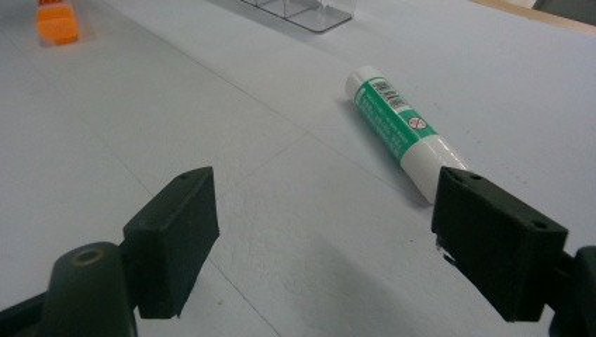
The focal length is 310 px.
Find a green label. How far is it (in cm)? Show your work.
Position in the image: (395, 121)
Edge pixels: (374, 129), (407, 103)
Apparent span = √((407 − 374)² + (129 − 103)²) = 42 px
Actual span ≈ 2.3 cm
Distance from the camera = focal length × actual span / apparent span = 310 × 2.3 / 42 = 17.0 cm
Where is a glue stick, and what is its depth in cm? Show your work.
Position in the image: (420, 149)
Edge pixels: (386, 144), (418, 115)
Apparent span = √((418 − 386)² + (144 − 115)²) = 43 px
Actual span ≈ 2.3 cm
Distance from the camera = focal length × actual span / apparent span = 310 × 2.3 / 43 = 16.6 cm
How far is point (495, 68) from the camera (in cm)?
25.1
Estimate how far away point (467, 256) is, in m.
0.081
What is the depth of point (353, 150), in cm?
18.3
